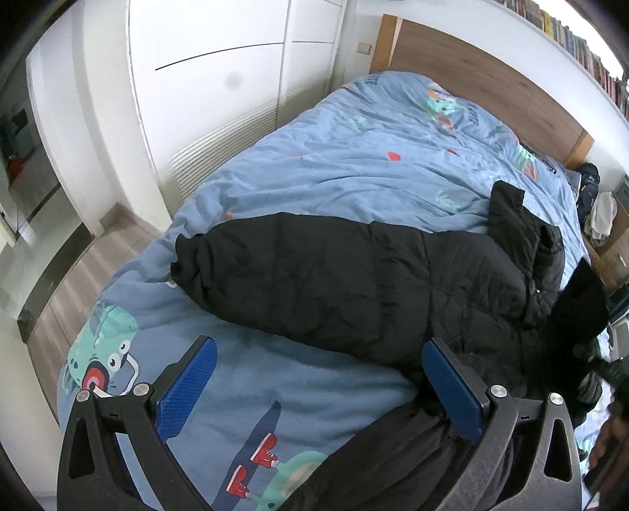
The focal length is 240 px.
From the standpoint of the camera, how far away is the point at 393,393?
26.5cm

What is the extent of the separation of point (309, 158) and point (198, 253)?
13.46 inches

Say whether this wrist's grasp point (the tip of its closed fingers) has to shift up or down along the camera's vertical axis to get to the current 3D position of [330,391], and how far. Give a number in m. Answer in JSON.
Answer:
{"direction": "down", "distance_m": 0.113}

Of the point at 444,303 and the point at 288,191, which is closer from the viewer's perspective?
the point at 444,303

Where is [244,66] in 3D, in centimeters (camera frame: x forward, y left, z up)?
(63.3, 27.2, 75.1)

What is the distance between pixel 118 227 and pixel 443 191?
1.45 metres

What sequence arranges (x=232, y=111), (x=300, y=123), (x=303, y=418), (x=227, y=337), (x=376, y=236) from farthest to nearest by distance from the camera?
(x=232, y=111) → (x=300, y=123) → (x=376, y=236) → (x=227, y=337) → (x=303, y=418)

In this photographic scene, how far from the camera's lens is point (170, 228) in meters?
0.39

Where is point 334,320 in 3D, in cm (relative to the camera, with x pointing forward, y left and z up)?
(27.4, -2.0, -6.0)

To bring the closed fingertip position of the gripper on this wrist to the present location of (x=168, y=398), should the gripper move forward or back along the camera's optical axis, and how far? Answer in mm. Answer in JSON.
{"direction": "back", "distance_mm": 68}

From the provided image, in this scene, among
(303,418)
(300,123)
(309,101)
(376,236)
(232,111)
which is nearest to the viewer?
(303,418)

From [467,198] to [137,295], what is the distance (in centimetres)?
75.5

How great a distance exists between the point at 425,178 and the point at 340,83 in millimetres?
1306

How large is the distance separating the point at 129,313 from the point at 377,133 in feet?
2.53

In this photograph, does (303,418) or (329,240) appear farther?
(329,240)

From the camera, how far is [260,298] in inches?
10.95

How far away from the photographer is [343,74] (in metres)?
1.26

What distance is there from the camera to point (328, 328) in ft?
0.89

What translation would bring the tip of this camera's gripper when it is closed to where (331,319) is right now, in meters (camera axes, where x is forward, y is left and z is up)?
(0.144, -0.016, -0.024)

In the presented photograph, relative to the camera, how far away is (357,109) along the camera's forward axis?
756 millimetres

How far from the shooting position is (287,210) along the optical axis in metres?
0.42

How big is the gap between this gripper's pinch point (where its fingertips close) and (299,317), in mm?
146

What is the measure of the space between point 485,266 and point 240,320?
1.304ft

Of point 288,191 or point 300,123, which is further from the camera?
point 300,123

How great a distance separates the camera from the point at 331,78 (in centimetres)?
127.0

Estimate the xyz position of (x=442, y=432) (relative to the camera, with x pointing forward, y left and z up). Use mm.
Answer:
(204, -145, -190)

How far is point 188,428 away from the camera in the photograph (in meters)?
0.22
